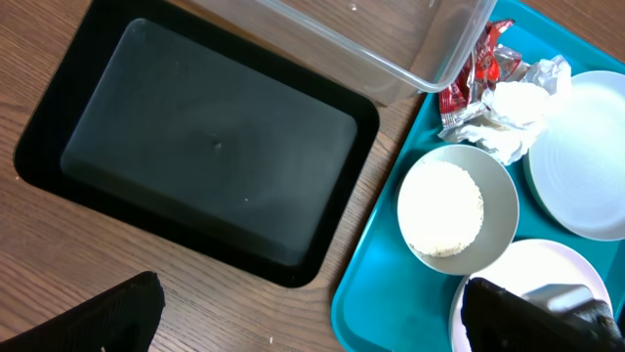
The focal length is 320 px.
The fingertips would draw even with the teal tray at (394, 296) after a forward move of 170 mm.
Aiming the tool tip at the teal tray without moving forward requires 84 mm to the right and 184 mm down.
For the fingers to line up with the white plate at (573, 161), the hand should shift 297 mm to the right.
The approach depth from the fingertips to the small pale ceramic bowl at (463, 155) is about 220 mm.
